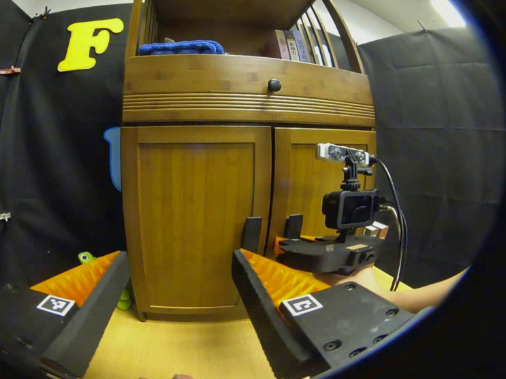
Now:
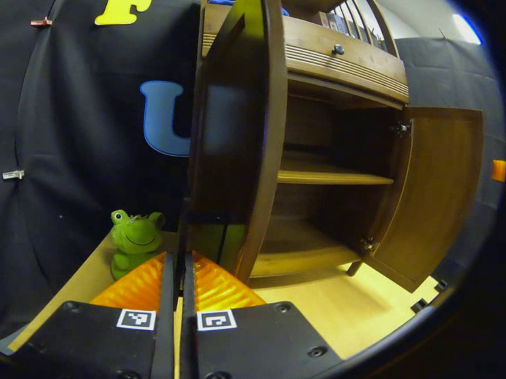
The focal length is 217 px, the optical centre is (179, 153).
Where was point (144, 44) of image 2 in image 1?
[105, 88]
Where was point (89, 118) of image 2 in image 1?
[61, 164]
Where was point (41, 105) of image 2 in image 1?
[19, 153]
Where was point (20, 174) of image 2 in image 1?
[7, 216]
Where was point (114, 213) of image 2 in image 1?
[81, 255]
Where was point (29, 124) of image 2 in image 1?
[10, 171]
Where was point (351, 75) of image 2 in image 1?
[292, 111]
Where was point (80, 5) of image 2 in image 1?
[44, 49]
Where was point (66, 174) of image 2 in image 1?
[47, 215]
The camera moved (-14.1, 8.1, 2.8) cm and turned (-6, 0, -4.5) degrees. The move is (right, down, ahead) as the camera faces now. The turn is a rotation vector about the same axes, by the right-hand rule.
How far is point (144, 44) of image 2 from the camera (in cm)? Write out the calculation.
Same point in image 1: (105, 88)
Lens distortion: too large to triangulate
Estimated depth ~ 74.1 cm
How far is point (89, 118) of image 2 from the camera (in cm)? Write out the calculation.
Same point in image 1: (61, 164)
Lens distortion: too large to triangulate
Estimated depth ~ 77.4 cm
